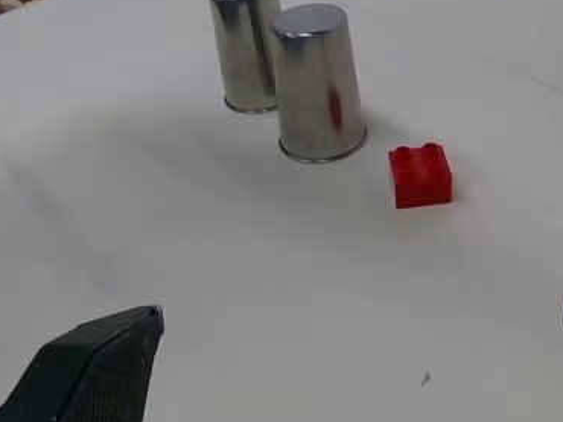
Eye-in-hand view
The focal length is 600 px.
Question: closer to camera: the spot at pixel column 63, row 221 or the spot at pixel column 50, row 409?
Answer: spot at pixel column 50, row 409

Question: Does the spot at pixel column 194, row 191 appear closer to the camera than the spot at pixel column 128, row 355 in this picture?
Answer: no

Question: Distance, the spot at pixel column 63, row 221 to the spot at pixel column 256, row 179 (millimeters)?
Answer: 122

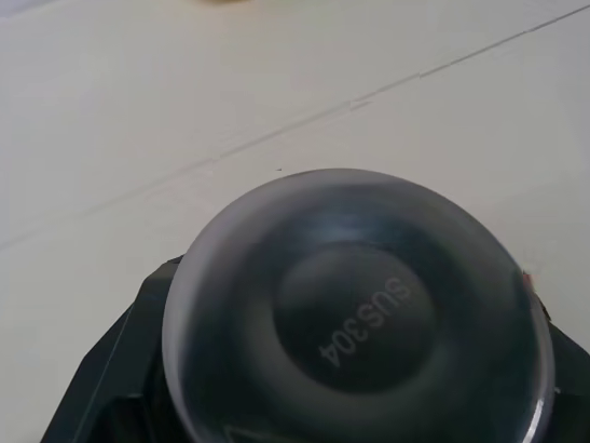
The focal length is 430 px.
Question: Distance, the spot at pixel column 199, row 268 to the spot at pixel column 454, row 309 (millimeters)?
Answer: 38

